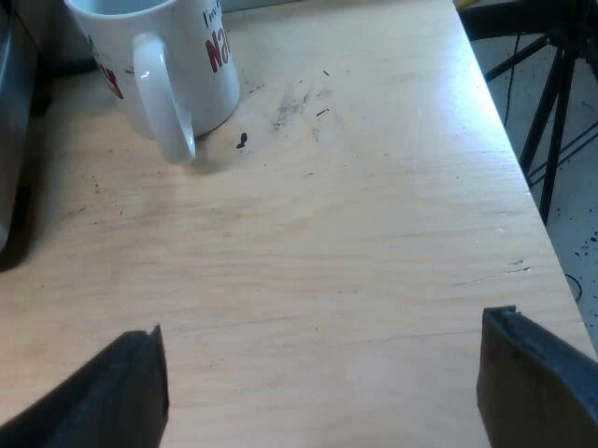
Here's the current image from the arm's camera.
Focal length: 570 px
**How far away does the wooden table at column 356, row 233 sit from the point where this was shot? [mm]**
Around 320 mm.

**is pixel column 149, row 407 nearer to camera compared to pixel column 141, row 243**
Yes.

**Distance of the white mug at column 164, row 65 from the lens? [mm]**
Around 293 mm.

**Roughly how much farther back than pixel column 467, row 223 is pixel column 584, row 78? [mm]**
Around 1120 mm.

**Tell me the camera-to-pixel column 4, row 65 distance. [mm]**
Around 346 mm.

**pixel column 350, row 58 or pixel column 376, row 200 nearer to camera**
Pixel column 376, row 200.

